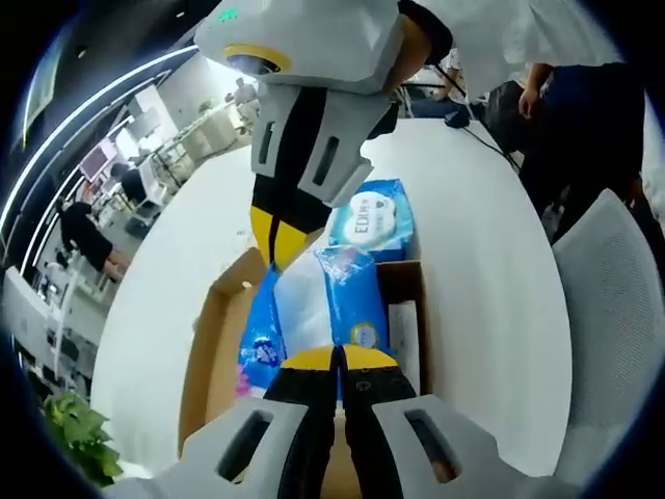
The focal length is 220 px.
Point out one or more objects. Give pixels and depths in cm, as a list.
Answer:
- open brown shoe box (213,343): 26.5 cm
- blue-and-white soft tissue pack (335,299): 13.6 cm
- white table (488,312): 22.6 cm
- white paper insert (404,333): 18.6 cm

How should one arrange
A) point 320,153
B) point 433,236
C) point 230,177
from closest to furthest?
1. point 320,153
2. point 433,236
3. point 230,177

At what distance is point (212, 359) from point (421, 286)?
298mm

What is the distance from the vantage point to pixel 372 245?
286mm

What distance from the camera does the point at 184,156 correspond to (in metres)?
3.179

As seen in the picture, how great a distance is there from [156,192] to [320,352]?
109.22 inches

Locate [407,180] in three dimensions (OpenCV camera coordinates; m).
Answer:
(0.134, -0.135, 0.408)

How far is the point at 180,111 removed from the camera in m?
3.735

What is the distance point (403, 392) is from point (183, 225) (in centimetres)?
71.2

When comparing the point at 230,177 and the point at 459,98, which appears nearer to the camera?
the point at 230,177

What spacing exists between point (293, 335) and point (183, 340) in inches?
13.24

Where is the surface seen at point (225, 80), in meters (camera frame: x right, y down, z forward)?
(-2.550, -3.733, 3.311)

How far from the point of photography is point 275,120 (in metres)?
0.109

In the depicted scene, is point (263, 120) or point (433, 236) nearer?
point (263, 120)

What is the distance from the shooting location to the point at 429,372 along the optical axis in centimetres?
15.5

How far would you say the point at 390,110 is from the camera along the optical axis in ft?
0.326

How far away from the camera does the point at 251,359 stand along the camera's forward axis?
12.2 centimetres

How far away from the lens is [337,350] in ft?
0.357
